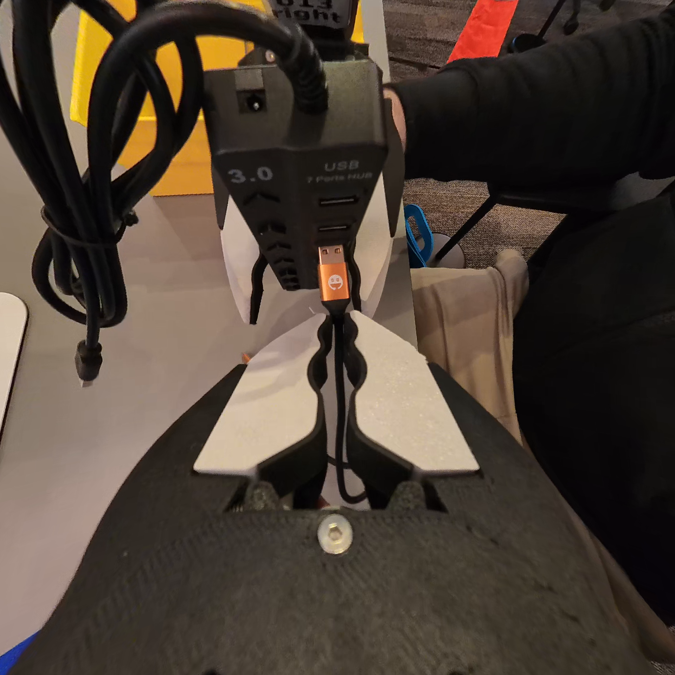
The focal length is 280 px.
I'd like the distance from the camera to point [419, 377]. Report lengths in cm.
8.8 cm
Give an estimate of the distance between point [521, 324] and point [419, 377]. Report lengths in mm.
307 mm
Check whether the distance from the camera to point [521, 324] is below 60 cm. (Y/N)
Y
